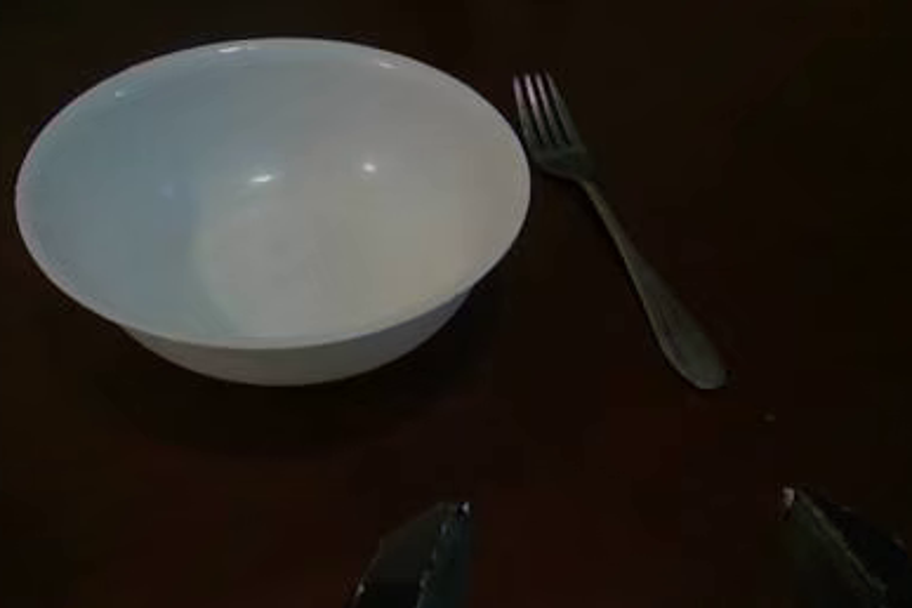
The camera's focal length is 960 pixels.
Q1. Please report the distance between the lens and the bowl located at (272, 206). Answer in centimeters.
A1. 33.0 cm

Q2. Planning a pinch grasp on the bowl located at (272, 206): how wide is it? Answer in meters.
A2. 0.144 m

